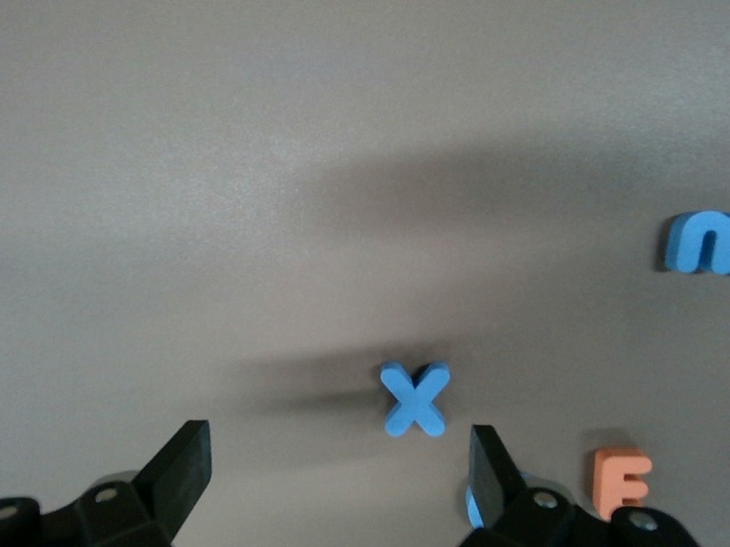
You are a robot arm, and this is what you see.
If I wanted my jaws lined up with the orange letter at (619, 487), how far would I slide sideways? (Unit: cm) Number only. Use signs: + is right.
+12.1
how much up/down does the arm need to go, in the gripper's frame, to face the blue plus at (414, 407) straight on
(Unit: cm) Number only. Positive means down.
-0.5
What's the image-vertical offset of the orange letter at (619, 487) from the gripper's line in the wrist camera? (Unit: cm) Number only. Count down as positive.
+3.2
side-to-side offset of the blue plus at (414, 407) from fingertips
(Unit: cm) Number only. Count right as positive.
+3.0
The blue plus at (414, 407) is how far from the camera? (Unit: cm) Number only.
18.9
